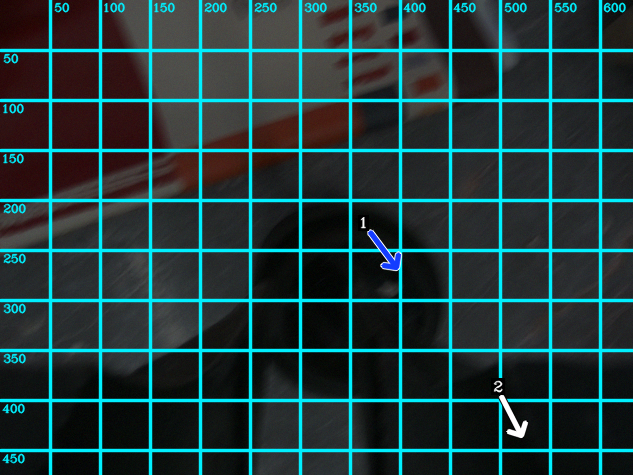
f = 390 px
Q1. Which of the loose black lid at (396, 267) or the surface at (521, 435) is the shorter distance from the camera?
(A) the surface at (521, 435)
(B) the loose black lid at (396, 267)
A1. (A)

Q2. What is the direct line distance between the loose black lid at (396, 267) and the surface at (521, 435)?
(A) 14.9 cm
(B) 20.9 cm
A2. (A)

